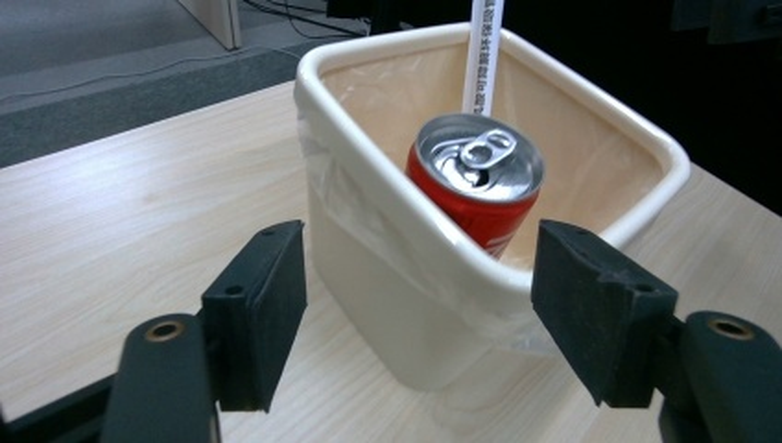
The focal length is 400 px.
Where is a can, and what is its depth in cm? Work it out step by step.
Location: (473, 167)
Edge pixels: (417, 135), (527, 208)
Size in pixels = sqrt((527 - 417)**2 + (208 - 135)**2) = 132 px
Real size ~ 5.3 cm
Depth = focal length * real size / size in pixels = 400 * 5.3 / 132 = 16.1 cm
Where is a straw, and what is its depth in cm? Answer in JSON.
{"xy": [478, 41], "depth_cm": 23.5}
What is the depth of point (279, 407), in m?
0.232
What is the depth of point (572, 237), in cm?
9.0
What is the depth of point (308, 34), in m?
1.810
